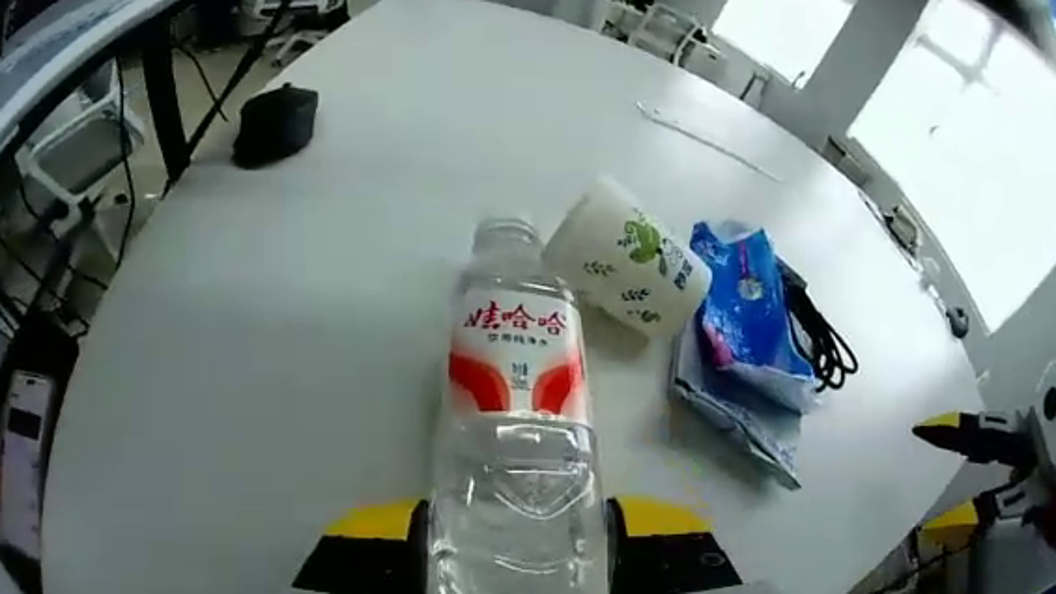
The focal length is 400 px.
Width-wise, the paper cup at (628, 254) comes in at 5 cm.
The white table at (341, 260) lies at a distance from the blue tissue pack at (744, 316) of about 24 cm.
